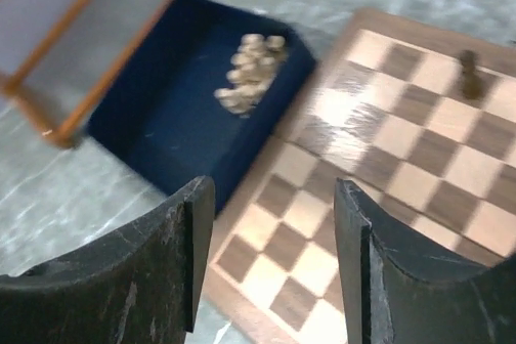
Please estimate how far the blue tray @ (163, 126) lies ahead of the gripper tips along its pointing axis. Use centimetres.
24.0 cm
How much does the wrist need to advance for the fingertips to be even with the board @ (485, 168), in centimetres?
9.9 cm
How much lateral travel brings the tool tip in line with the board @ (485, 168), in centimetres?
Right by 14.0 cm
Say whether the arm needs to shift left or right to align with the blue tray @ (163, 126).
Left
